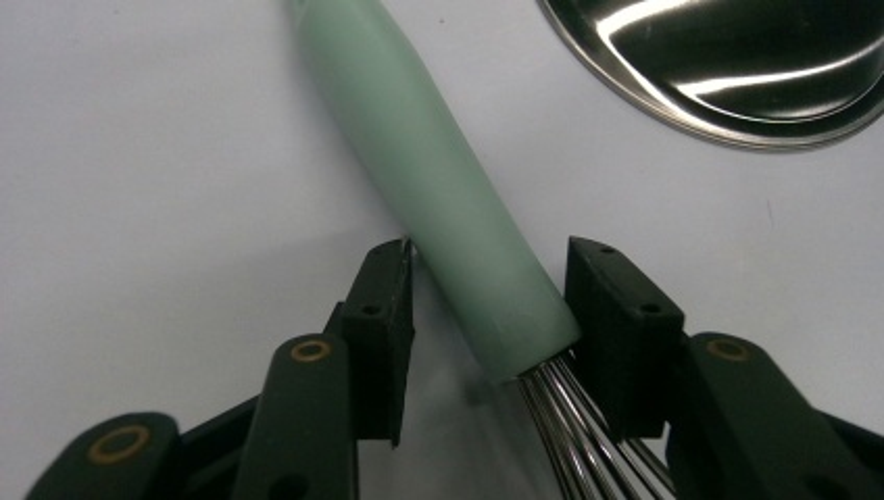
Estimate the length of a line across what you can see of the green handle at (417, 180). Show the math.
Physical size ≈ 1.9 cm
Edge pixels: (387, 198), (470, 150)
Size in pixels = √((470 - 387)² + (198 - 150)²) = 96 px
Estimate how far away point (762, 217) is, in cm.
13.4
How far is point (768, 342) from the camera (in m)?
0.124
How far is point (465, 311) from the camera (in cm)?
8.4
